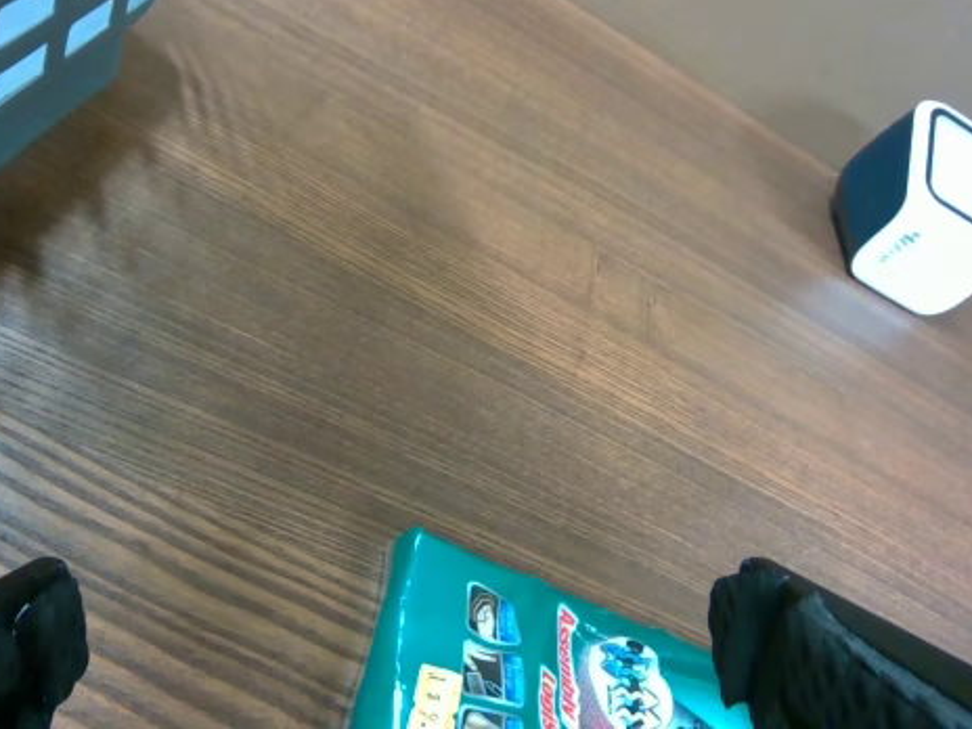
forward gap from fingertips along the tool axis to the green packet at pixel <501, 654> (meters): 0.066
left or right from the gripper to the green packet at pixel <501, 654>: right
